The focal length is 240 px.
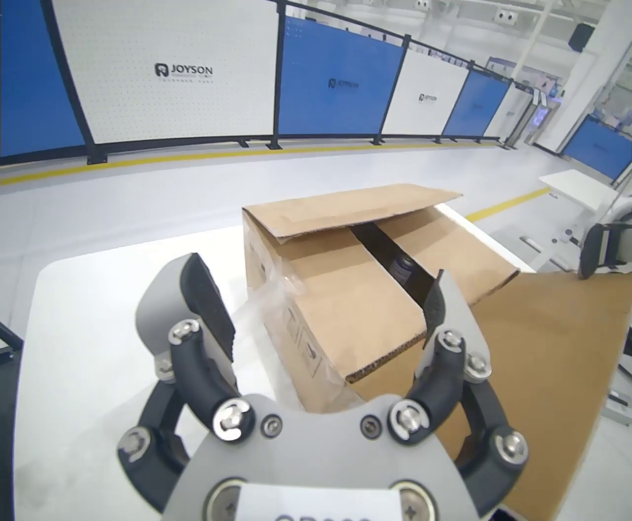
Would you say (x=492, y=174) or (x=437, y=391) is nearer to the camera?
(x=437, y=391)

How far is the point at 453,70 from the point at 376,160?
5.662 feet

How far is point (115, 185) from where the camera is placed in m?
1.578

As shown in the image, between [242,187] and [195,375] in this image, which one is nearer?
[195,375]

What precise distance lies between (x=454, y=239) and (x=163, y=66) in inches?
90.60

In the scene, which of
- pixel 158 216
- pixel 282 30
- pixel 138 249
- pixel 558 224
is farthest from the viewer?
pixel 558 224

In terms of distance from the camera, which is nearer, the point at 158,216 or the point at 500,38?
the point at 158,216

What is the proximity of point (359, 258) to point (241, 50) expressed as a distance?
235.1cm

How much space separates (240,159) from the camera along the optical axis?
2.155m

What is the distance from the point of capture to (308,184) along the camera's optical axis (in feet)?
6.658

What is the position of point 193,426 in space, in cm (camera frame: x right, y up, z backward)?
(-15.1, -19.2, -26.3)

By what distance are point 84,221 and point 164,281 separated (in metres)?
1.822

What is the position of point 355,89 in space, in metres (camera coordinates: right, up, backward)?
(0.355, 1.865, -2.502)

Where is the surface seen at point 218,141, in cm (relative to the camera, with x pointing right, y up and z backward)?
(-97.9, 112.4, -218.2)

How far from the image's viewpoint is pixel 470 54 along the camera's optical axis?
465.7cm

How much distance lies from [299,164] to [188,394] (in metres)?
2.435

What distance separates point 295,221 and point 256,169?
2047 mm

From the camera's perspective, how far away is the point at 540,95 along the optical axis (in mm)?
4137

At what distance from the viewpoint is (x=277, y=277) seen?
0.231 meters

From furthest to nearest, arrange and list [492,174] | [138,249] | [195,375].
[492,174]
[138,249]
[195,375]

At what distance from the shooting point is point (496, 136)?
4.474 metres

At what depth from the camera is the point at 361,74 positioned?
2418mm

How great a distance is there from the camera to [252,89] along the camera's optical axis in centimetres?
201.3
